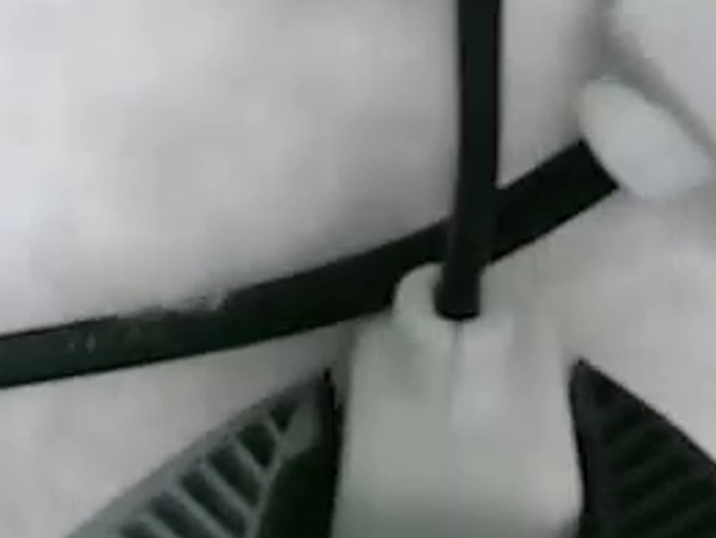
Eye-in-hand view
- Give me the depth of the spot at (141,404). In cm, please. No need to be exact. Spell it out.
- Thirteen centimetres
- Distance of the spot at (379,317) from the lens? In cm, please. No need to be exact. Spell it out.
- Twelve centimetres
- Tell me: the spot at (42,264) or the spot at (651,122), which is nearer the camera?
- The spot at (651,122)
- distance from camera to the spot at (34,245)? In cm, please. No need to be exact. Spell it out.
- Twelve centimetres
